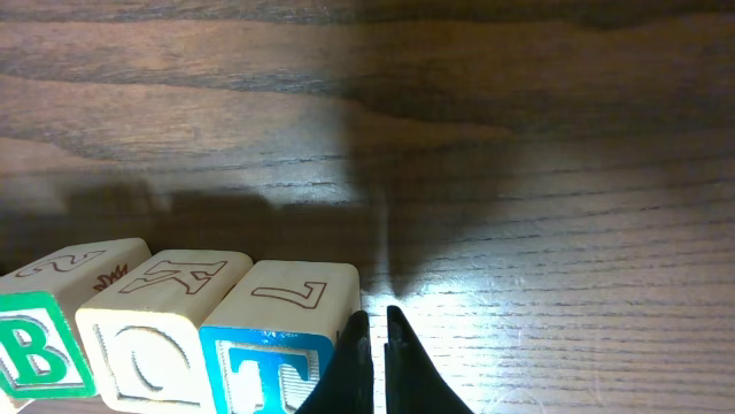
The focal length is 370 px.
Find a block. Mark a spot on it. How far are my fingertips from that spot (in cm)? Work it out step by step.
Where the fingertips would meet: pixel (363, 342), depth ≈ 9.5 cm
Block: pixel (269, 332), depth ≈ 7.9 cm
Ahead = object depth - fingertip depth = 7.9 - 9.5 = -1.6 cm
Right of the fingertips ≈ -2.0 cm
Down from the fingertips ≈ -0.8 cm
Straight-line distance = √(ahead² + right² + down²) = √((-1.6)² + (-2.0)² + (-0.8)²) = 2.7 cm
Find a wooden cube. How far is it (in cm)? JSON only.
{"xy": [47, 288], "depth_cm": 8.8}
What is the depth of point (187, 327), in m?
0.082
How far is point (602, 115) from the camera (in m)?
0.078
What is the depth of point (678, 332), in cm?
9.5
